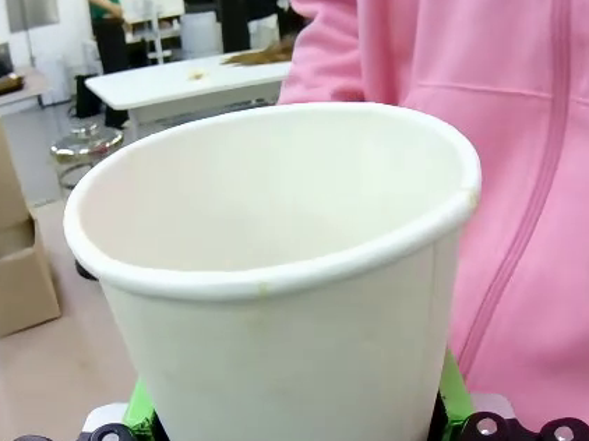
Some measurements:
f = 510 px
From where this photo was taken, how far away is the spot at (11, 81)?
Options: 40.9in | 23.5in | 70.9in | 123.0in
70.9in
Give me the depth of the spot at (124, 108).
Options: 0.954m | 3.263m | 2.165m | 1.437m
1.437m
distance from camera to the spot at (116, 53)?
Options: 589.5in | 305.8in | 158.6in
158.6in
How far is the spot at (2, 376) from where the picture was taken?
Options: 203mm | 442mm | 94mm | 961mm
442mm
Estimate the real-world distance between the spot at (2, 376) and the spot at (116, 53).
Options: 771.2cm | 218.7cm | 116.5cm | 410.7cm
410.7cm
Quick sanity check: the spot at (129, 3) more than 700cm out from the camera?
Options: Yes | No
No
